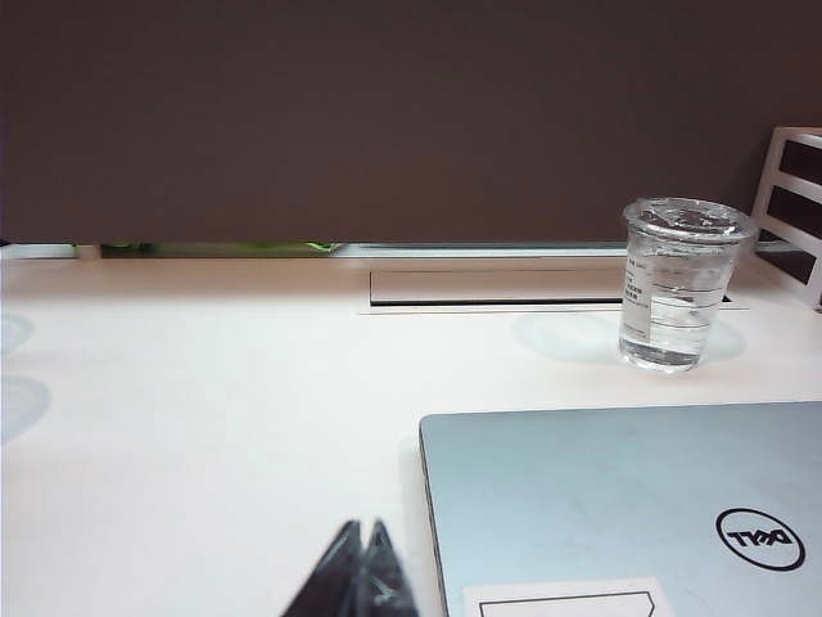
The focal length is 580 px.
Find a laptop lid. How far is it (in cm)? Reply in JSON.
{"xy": [698, 498], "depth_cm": 31.6}
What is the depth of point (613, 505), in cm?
30.9
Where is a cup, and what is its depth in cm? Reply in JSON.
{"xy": [686, 243], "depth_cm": 41.7}
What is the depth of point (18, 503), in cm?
32.6
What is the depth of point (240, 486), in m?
0.342
